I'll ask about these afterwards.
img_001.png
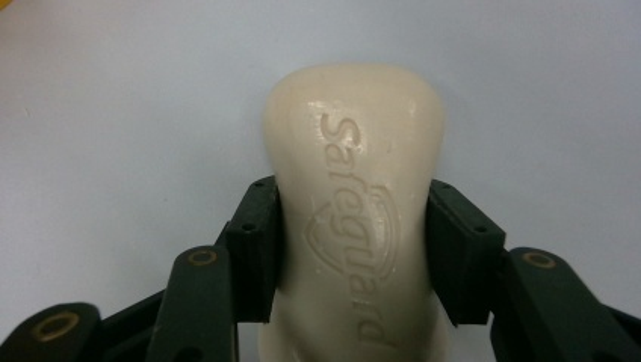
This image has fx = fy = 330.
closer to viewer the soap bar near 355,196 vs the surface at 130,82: soap bar near 355,196
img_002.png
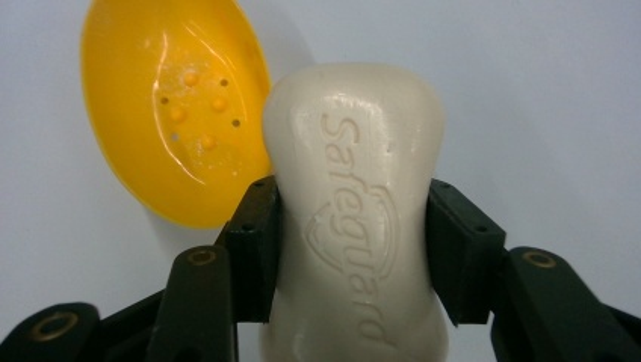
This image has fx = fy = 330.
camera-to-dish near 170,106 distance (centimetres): 16.2
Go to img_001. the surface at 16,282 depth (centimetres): 11.1
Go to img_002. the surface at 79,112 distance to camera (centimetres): 18.9
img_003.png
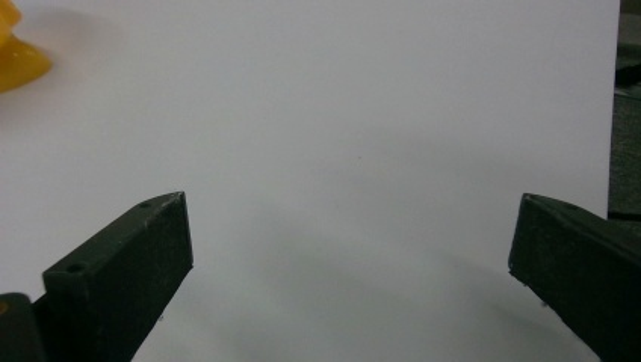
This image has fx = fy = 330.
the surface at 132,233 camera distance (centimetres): 6.8
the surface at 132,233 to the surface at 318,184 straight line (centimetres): 8.5
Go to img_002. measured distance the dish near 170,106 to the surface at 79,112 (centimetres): 7.0
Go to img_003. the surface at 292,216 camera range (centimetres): 13.5
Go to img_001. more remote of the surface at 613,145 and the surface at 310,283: surface at 613,145
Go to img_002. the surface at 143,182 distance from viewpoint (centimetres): 14.9
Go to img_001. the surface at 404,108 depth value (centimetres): 8.5
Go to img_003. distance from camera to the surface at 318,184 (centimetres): 14.4
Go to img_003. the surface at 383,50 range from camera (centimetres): 19.7
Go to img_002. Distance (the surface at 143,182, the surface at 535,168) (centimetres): 22.9
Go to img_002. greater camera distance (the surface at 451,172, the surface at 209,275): surface at 451,172
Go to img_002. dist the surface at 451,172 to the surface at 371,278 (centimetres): 14.5
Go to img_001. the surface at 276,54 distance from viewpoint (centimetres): 11.8
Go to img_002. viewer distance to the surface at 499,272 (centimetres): 7.0
